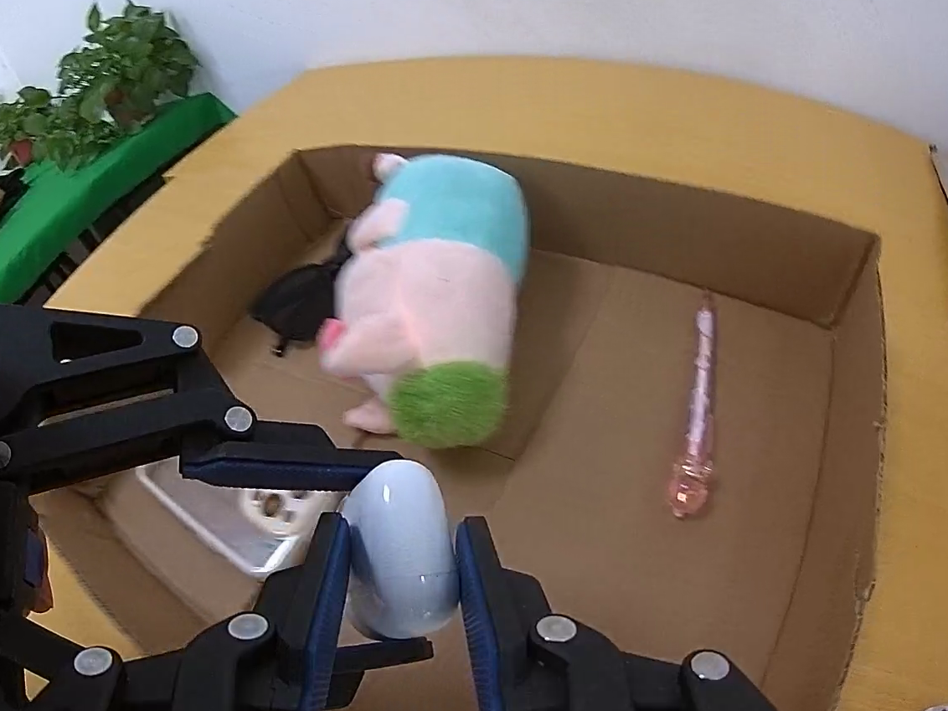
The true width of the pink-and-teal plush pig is 9.9 cm.
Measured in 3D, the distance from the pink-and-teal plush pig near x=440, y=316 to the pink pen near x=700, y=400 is 15.7 cm.
